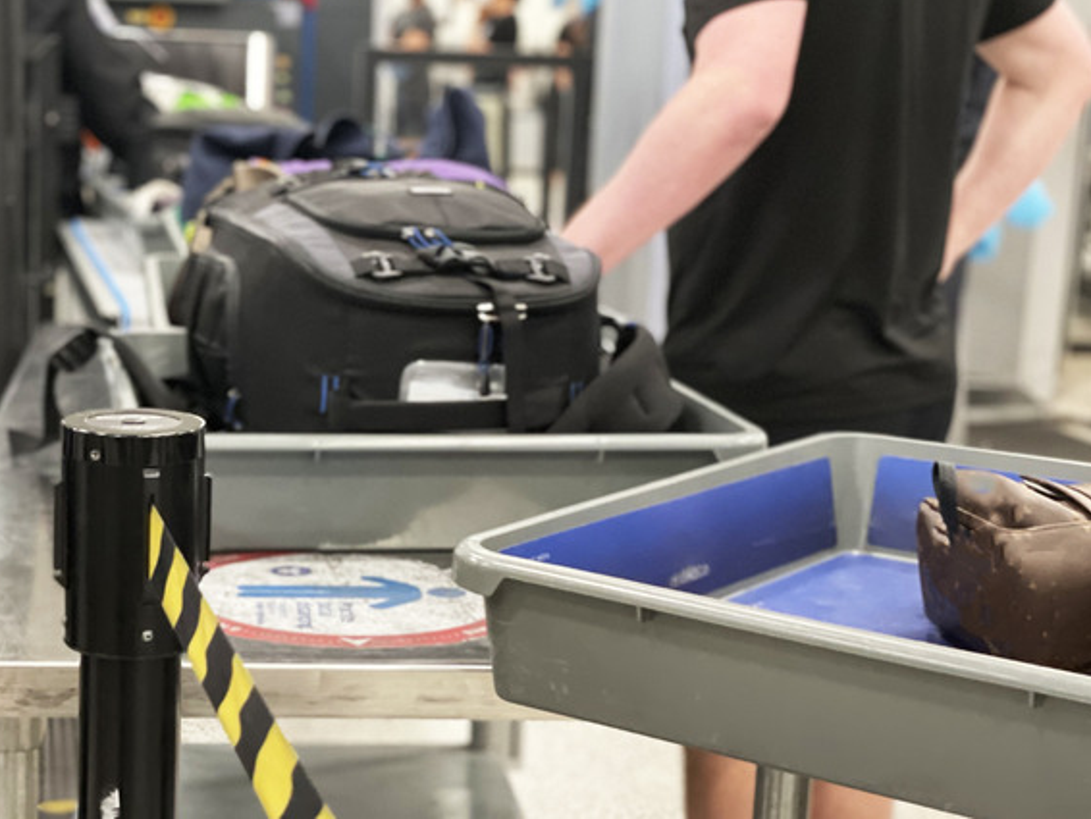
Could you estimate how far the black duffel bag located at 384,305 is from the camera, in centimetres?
Approx. 201.1 centimetres
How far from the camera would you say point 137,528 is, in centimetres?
Approx. 150.2 centimetres
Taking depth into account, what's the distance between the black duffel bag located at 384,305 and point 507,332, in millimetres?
Approx. 100 millimetres
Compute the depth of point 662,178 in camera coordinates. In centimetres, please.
Approx. 214.6 centimetres
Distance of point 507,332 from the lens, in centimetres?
Approx. 202.3 centimetres
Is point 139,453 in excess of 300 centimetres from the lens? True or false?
False
